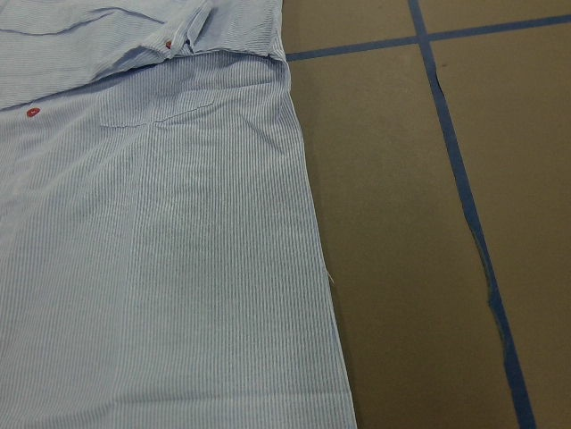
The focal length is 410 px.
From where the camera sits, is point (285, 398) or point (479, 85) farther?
point (479, 85)

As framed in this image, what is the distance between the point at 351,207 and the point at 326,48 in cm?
17.5

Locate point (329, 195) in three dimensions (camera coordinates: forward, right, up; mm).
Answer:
(334, 35, 14)

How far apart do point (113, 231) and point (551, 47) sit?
41.7cm

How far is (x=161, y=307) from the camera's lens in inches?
12.18

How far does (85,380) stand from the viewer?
29.1cm

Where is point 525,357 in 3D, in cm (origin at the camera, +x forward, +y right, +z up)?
(26.5, 15.4, -9.3)

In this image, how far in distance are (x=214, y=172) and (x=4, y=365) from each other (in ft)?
0.701

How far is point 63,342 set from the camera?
30.5 centimetres

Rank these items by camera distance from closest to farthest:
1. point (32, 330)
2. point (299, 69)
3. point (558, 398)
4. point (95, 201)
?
point (558, 398) < point (32, 330) < point (95, 201) < point (299, 69)

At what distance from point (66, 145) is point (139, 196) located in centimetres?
9.9

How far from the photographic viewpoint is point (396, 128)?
0.353m

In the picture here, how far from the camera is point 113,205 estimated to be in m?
0.353

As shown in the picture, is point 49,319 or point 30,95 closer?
point 49,319

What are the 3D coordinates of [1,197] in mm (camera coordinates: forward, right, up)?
(370, -257, 15)

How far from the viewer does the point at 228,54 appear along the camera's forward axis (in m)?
0.408

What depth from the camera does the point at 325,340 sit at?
0.283 meters

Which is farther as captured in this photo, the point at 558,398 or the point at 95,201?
the point at 95,201

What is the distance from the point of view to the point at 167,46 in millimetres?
391

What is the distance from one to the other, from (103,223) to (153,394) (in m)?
0.147

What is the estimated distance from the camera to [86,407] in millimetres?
283

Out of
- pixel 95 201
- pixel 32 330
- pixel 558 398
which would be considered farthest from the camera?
pixel 95 201

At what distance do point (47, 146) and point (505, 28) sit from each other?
1.460ft
